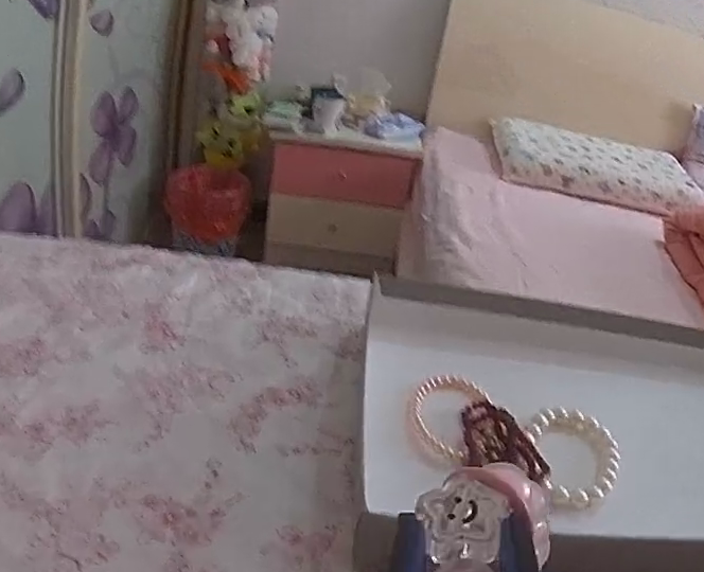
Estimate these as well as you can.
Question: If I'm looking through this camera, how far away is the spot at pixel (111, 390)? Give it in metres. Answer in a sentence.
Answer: The camera is 0.34 m from the spot at pixel (111, 390).

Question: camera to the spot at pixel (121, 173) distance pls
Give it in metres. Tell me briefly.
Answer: Roughly 1.89 m.

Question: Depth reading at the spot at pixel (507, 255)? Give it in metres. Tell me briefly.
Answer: 1.37 m, roughly.

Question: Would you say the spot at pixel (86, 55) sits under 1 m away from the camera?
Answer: no

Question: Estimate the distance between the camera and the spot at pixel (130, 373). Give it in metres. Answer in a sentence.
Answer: It's about 0.35 m away.

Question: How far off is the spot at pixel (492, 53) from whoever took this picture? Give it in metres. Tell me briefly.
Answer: 2.09 m, roughly.

